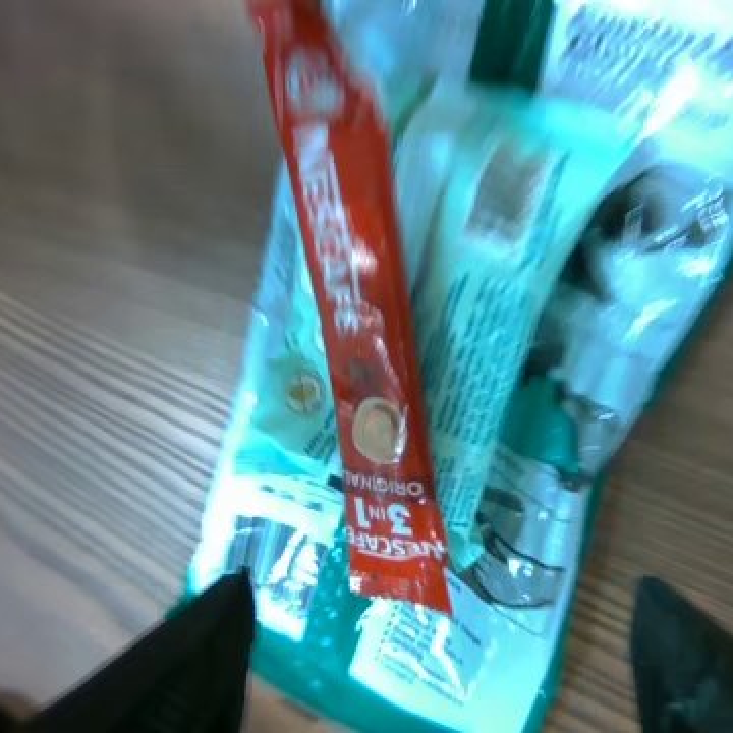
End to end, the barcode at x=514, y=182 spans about 2.2 cm.
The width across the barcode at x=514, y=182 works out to 1.4 cm.
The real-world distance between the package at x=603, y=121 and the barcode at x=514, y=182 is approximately 2.8 cm.
